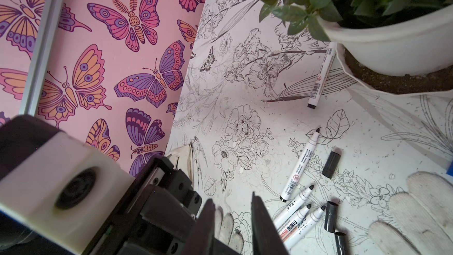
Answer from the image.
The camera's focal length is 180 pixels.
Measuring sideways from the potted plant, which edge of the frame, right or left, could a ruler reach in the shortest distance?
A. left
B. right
B. right
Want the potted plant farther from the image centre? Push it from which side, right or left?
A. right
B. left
B. left
